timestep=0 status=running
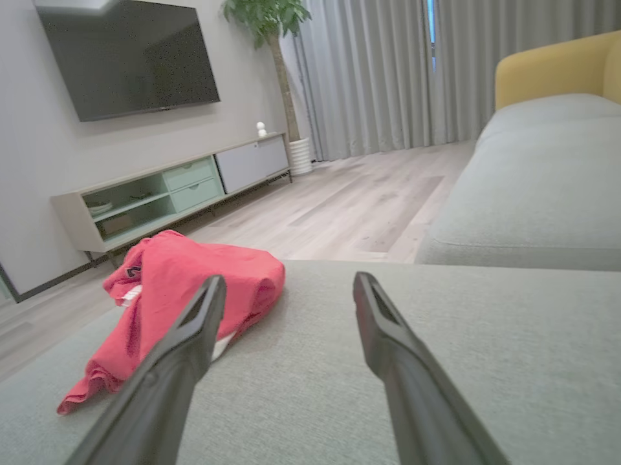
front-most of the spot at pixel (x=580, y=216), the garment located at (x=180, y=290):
The garment located at (x=180, y=290)
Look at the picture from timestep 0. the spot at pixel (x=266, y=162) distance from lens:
2.84 m
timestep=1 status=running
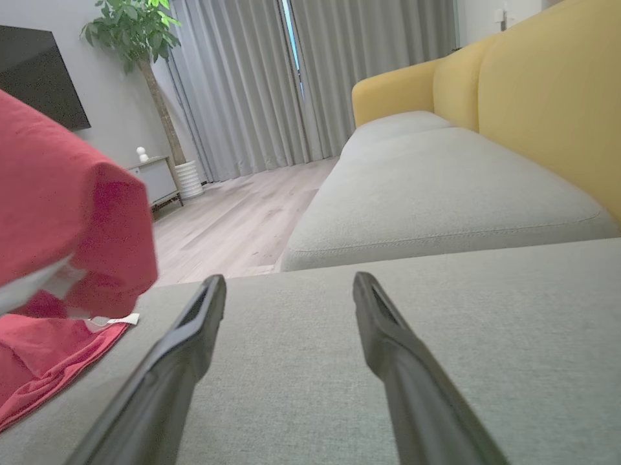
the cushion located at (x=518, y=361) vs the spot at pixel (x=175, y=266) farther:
The spot at pixel (x=175, y=266)
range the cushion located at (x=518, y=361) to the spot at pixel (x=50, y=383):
0.41 m
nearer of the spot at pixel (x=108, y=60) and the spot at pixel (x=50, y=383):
The spot at pixel (x=50, y=383)
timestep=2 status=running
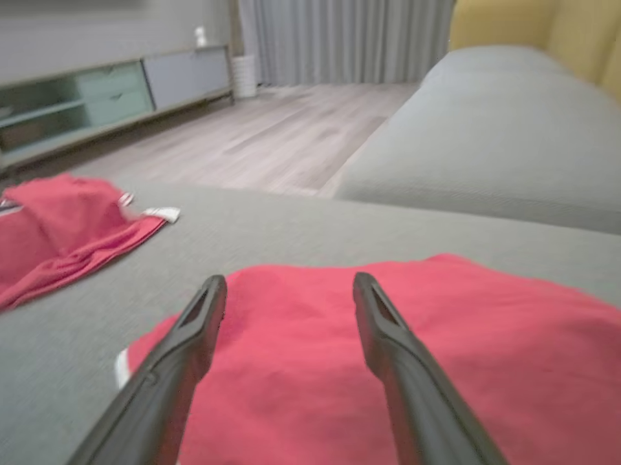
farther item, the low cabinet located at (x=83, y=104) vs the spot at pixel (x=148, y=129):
The spot at pixel (x=148, y=129)
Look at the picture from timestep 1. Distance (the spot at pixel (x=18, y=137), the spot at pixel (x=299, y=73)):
3.61 m
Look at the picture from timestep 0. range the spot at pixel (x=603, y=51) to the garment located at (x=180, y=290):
2.71 m
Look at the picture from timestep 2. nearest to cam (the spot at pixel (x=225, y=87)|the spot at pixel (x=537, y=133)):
The spot at pixel (x=537, y=133)
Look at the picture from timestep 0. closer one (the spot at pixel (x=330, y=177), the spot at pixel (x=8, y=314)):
The spot at pixel (x=8, y=314)
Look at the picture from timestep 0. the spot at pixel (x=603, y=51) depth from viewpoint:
1.97 m
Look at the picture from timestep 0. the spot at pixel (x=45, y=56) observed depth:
1.74 m
